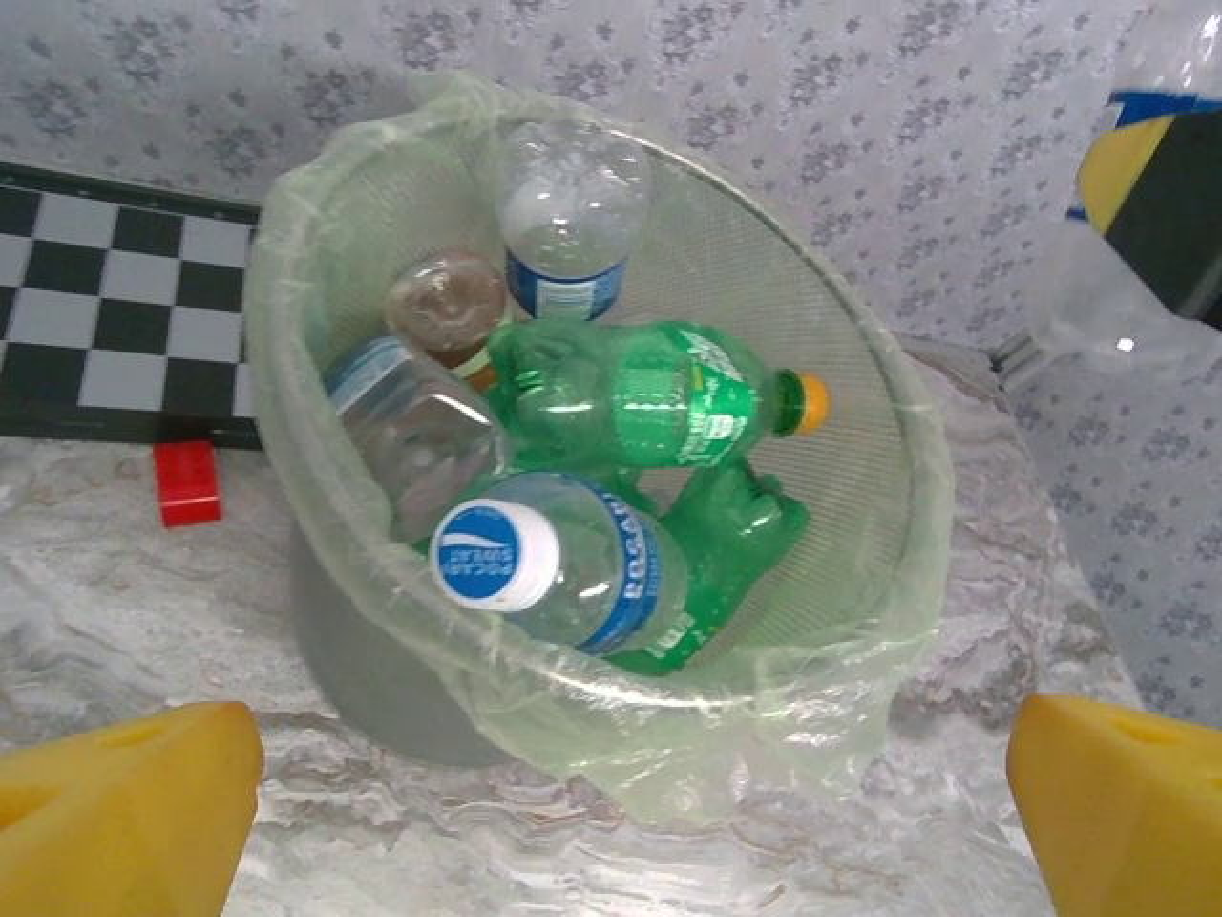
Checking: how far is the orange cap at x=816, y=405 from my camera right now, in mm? 352
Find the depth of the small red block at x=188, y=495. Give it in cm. 44.7
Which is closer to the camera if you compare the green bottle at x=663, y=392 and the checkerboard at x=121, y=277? green bottle
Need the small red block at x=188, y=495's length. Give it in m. 0.049
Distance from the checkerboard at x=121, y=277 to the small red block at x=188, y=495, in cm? 15.0
